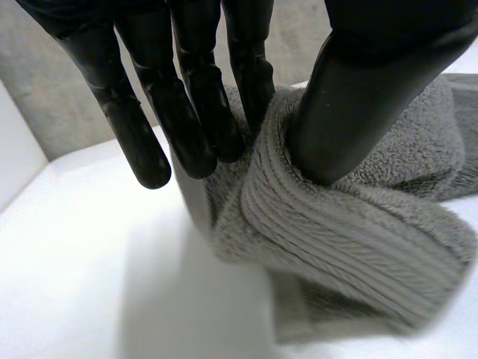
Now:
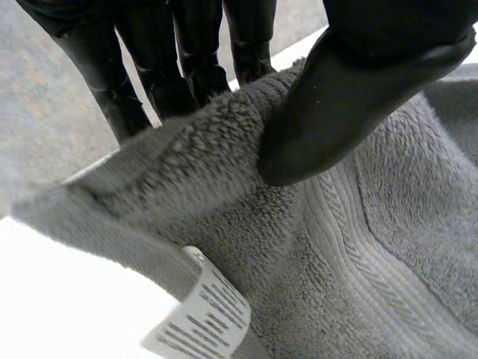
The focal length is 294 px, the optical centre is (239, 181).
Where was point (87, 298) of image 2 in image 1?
[138, 207]
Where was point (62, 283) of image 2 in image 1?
[118, 195]
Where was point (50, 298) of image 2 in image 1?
[105, 203]
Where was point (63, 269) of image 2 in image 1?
[122, 186]
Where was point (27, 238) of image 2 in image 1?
[95, 163]
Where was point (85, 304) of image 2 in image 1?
[136, 211]
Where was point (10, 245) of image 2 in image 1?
[80, 166]
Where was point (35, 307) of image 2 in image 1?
[90, 207]
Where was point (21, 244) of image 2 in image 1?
[89, 167]
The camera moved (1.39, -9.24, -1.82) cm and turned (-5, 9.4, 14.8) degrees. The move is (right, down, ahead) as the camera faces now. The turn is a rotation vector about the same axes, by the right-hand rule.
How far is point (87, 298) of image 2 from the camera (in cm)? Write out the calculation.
In image 1: (138, 207)
Lens distortion: small
Without the rotation = (138, 207) rotated by (5, -9.4, -14.8) degrees = (90, 215)
Shift in y = 215 - 298 = -83 px
Pixels from centre = 215 - 181 = 34 px
Depth = (focal length · move down - pixels from centre · move ahead) / shift = (294 · (-9.24) - 34 · (-1.82)) / (-83) = (-2716.56 - (-61.88)) / (-83) = -2654.68 / (-83) = 32.0 cm
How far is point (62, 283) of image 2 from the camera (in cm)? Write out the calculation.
In image 1: (118, 195)
Lens distortion: small
Without the rotation = (118, 195) rotated by (5, -9.4, -14.8) degrees = (63, 209)
Shift in y = 209 - 283 = -74 px
Pixels from centre = 209 - 181 = 28 px
Depth = (focal length · move down - pixels from centre · move ahead) / shift = (294 · (-9.24) - 28 · (-1.82)) / (-74) = (-2716.56 - (-50.96)) / (-74) = -2665.6 / (-74) = 36.0 cm
